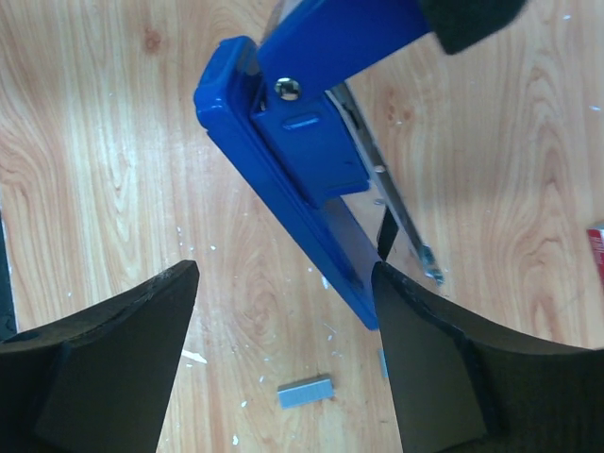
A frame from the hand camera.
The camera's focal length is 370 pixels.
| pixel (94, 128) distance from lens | 0.24 m. |
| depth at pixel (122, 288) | 0.25 m. |
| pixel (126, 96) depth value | 0.24 m. |
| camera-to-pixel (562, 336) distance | 0.25 m. |
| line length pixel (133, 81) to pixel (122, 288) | 0.14 m. |
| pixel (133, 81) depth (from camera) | 0.24 m. |
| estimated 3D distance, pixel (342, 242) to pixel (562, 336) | 0.22 m. |
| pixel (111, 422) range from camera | 0.08 m. |
